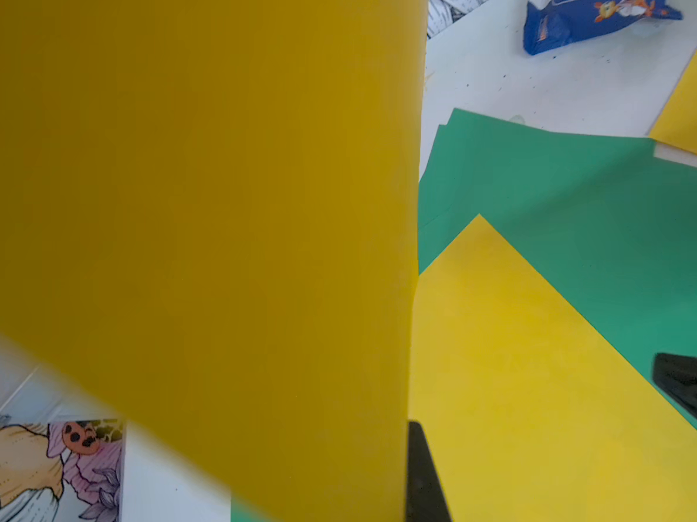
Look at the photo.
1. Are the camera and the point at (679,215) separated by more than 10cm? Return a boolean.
True
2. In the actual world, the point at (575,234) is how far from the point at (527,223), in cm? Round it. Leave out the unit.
4
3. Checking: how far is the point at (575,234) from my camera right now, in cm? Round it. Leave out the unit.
32
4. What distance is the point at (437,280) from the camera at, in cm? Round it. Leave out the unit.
38
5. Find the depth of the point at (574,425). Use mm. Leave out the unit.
291
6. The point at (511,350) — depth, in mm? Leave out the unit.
329
